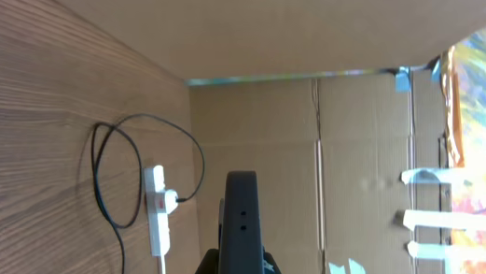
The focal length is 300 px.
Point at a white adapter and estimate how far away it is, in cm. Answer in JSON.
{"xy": [161, 198], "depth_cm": 66.5}
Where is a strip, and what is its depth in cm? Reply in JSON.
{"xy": [458, 221], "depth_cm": 99.3}
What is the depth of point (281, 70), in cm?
91.5
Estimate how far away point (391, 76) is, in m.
0.985
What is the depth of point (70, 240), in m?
0.427
